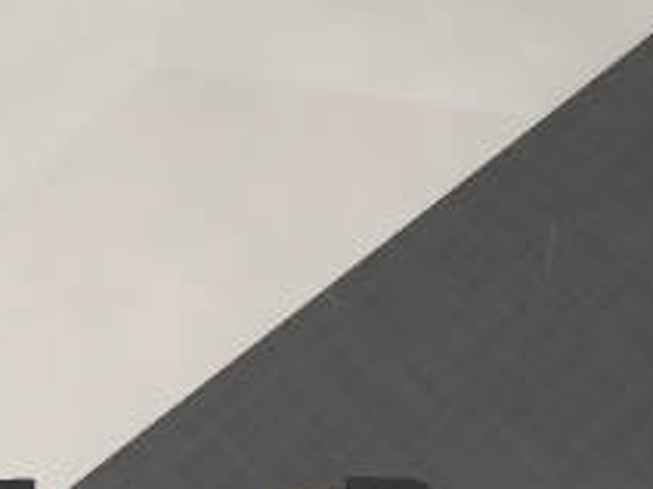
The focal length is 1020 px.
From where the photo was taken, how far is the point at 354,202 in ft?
0.938

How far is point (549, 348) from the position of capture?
0.273 metres

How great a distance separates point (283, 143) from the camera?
0.956 ft

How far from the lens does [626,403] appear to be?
270 mm
